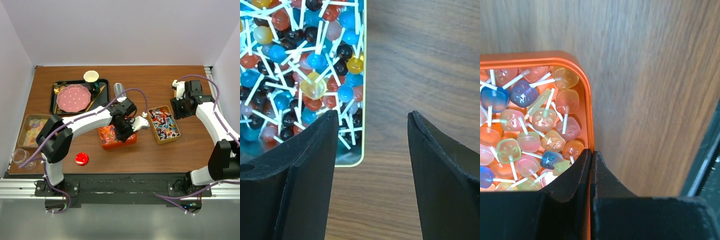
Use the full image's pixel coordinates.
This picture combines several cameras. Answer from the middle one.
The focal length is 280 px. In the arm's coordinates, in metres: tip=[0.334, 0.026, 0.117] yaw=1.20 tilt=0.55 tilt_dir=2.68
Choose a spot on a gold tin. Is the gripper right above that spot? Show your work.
Gold tin: at (363, 50)
Going straight down, the gripper lands at: (366, 69)
Offset right in the picture ~ -0.003 m
Offset up in the picture ~ 0.016 m
Picture right, in the arm's axes = (cos(yaw), sin(yaw)) = (cos(1.20), sin(1.20)) = (0.362, 0.932)
Picture up, in the arm's axes = (-sin(yaw), cos(yaw)) = (-0.932, 0.362)
Move = offset right * picture right + offset up * picture up = -0.003 * (0.362, 0.932) + 0.016 * (-0.932, 0.362) = (-0.016, 0.003) m
Target = tip + move = (0.334, 0.026) + (-0.016, 0.003) = (0.318, 0.029) m
Distance to move = sqrt((-0.016)**2 + 0.003**2) = 0.016 m
Lined up (within 0.02 m)? 0.016 < 0.02, so yes
